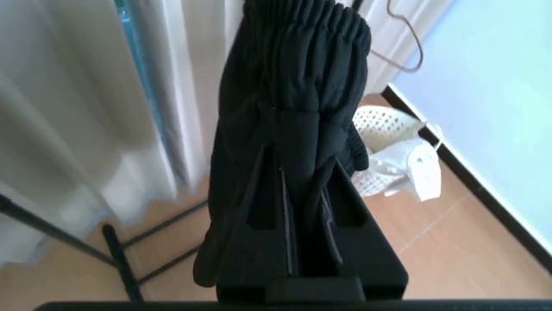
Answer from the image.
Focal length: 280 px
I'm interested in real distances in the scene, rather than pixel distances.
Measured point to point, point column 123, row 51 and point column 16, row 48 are 0.167 m apart.
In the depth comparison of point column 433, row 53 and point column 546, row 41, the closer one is point column 546, row 41.
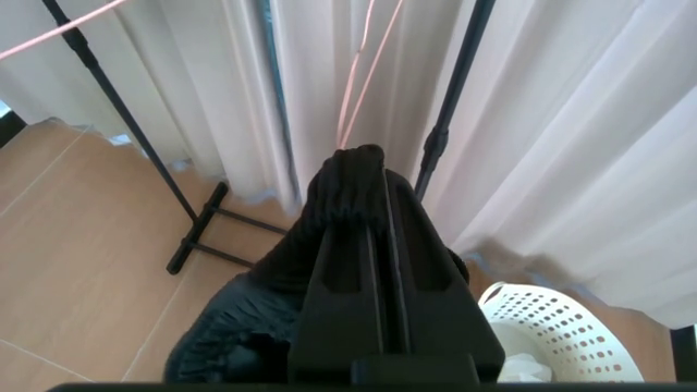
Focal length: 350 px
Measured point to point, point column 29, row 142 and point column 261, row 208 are 1.036 m apart.
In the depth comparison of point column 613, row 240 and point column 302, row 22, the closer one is point column 302, row 22.
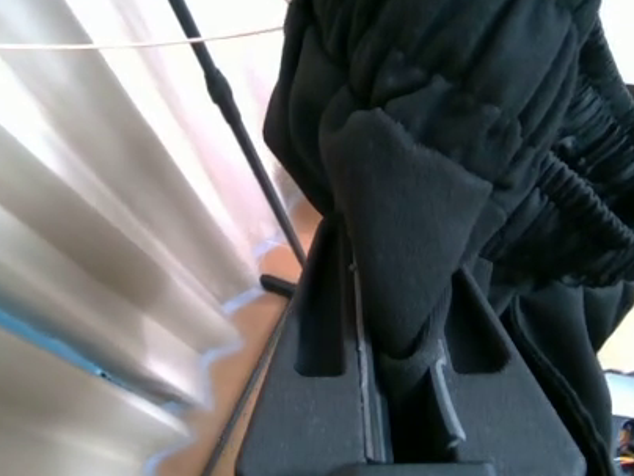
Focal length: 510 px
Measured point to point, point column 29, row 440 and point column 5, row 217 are 0.425 m apart.
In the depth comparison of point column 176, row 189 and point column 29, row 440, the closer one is point column 29, row 440.
